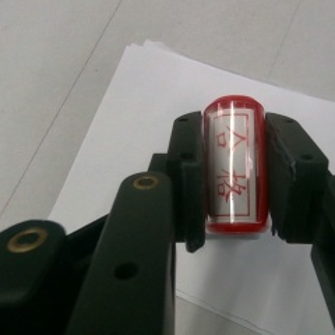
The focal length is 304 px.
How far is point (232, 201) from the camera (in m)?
0.10
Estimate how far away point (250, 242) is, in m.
0.13
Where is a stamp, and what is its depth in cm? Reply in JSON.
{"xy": [235, 168], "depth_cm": 10.1}
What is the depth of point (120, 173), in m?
0.14
